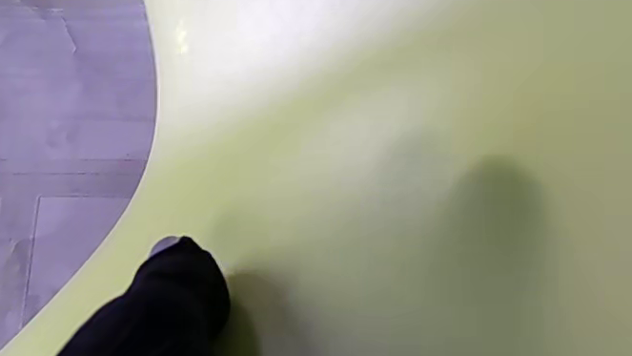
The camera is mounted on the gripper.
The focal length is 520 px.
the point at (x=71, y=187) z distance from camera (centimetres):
60.6
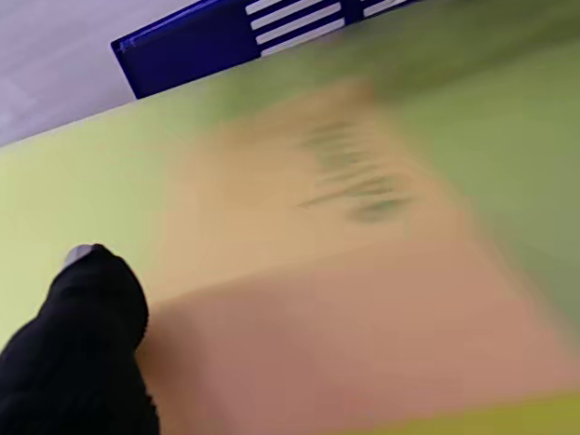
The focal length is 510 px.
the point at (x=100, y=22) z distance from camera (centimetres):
53.0
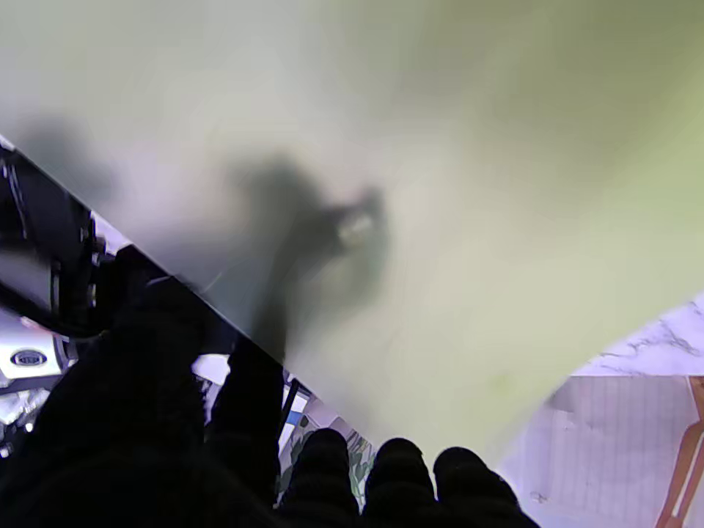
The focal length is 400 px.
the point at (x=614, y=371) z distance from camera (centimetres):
41.6
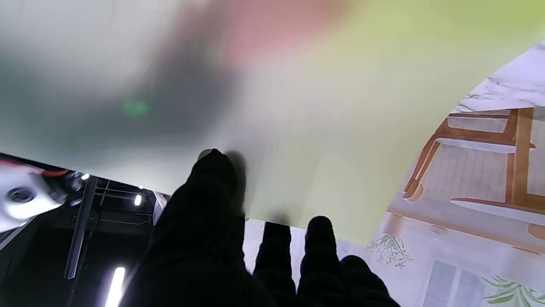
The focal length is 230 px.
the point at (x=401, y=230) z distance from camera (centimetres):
51.9
